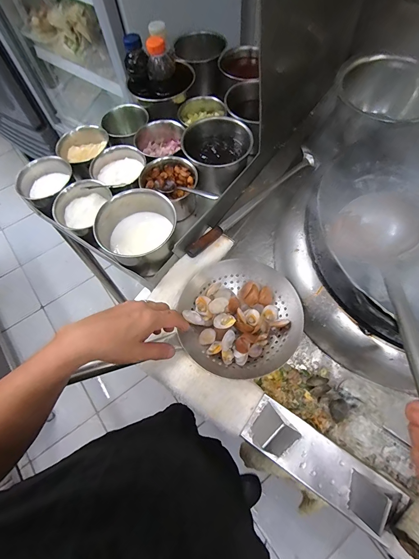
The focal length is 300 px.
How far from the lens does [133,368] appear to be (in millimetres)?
1340

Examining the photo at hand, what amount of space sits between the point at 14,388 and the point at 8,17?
1382 millimetres

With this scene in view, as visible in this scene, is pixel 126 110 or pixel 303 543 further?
pixel 303 543

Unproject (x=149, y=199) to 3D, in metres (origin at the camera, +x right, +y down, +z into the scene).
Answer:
(-0.124, -0.165, 0.626)

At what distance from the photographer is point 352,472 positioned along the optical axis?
47.0cm

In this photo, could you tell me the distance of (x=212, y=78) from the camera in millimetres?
871

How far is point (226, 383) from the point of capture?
1.760ft

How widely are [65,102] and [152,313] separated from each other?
137.6 centimetres

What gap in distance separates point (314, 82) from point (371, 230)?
19.21 inches

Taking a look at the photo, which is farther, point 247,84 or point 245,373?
point 247,84

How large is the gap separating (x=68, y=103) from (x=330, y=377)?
1.507 meters

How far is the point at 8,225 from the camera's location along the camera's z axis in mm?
1666

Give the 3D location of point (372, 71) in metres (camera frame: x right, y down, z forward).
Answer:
(0.404, -0.517, 0.747)

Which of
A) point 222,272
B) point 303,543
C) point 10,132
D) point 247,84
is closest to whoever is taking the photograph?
point 222,272

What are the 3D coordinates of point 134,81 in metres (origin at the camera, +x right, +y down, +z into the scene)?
(-0.184, -0.488, 0.744)

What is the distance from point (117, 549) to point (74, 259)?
65.17 inches

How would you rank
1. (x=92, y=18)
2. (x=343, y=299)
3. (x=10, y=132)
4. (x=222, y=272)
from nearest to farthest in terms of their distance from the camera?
1. (x=343, y=299)
2. (x=222, y=272)
3. (x=92, y=18)
4. (x=10, y=132)

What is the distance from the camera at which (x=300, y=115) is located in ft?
2.620

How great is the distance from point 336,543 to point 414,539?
34.86 inches

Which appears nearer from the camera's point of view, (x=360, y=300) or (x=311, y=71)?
(x=360, y=300)

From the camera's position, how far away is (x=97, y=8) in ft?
2.349

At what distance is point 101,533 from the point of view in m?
0.218

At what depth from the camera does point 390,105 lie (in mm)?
788
